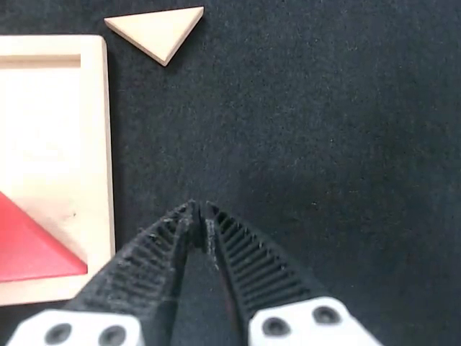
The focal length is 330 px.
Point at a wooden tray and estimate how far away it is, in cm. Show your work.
Position in the image: (56, 163)
Edge pixels: (57, 35), (57, 299)
Span in pixels = 299 − 35 = 264 px
Physical span ≈ 12.6 cm
Distance from the camera = focal length × physical span / span in pixels = 330 × 12.6 / 264 = 15.8 cm
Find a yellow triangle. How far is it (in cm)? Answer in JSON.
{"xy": [157, 32], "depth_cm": 16.6}
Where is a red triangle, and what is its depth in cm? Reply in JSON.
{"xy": [31, 252], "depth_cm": 15.0}
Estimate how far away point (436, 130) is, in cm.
18.2
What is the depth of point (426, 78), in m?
0.184
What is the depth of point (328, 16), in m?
0.183
